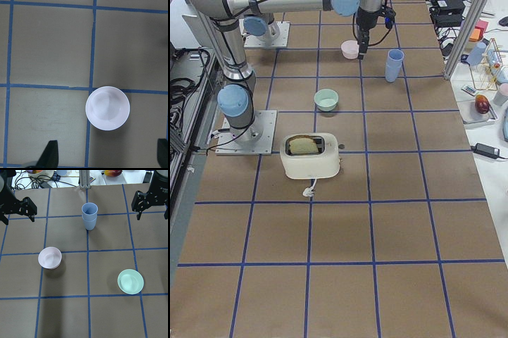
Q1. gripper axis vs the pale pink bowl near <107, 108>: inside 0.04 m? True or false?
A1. False.

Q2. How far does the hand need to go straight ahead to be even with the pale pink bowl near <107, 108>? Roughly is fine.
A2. 0.32 m.

